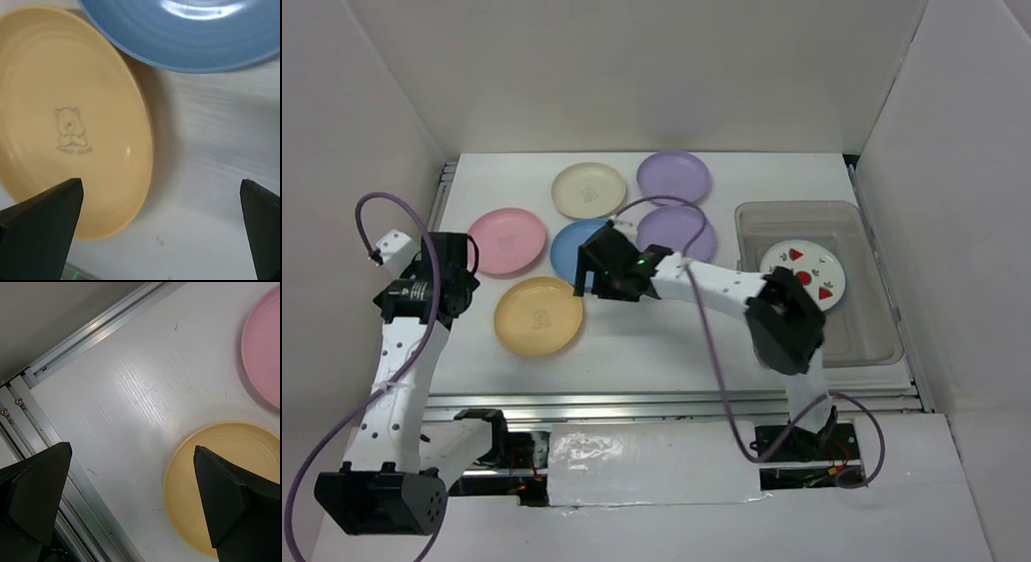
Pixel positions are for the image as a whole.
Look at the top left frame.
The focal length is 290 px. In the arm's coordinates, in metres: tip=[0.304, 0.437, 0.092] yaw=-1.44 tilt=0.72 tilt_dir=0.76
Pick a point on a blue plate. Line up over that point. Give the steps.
Blue plate: pixel (216, 13)
Where the gripper would land: (209, 148)
Offset right in the image: about 0.003 m
Offset up in the image: about 0.090 m
Image right, in the arm's axes = (cos(yaw), sin(yaw)) = (cos(-1.44), sin(-1.44)) = (0.130, -0.991)
Image up, in the arm's axes = (-sin(yaw), cos(yaw)) = (0.991, 0.130)
Move = offset right * image right + offset up * image up = 0.003 * (0.130, -0.991) + 0.090 * (0.991, 0.130) = (0.090, 0.009) m
New position = tip + move = (0.304, 0.437) + (0.090, 0.009) = (0.394, 0.446) m
Length of the move = sqrt(0.090^2 + 0.009^2) = 0.090 m
Lined up before moving (within 0.02 m)? 0.090 >= 0.02, so no
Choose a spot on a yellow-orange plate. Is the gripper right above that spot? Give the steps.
Yellow-orange plate: pixel (55, 122)
Where the gripper would land: (209, 148)
Offset right in the image: about -0.151 m
Offset up in the image: about 0.006 m
Image right, in the arm's axes = (cos(yaw), sin(yaw)) = (cos(-1.44), sin(-1.44)) = (0.130, -0.991)
Image up, in the arm's axes = (-sin(yaw), cos(yaw)) = (0.991, 0.130)
Move = offset right * image right + offset up * image up = -0.151 * (0.130, -0.991) + 0.006 * (0.991, 0.130) = (-0.014, 0.150) m
New position = tip + move = (0.304, 0.437) + (-0.014, 0.150) = (0.290, 0.587) m
Length of the move = sqrt((-0.014)^2 + 0.150^2) = 0.151 m
Lined up (within 0.02 m)? 0.151 >= 0.02, so no
